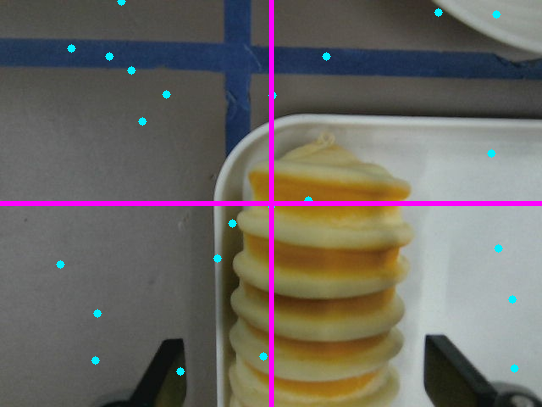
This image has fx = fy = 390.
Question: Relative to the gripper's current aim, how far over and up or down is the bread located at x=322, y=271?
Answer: 0.5 cm to the right, 3.9 cm up.

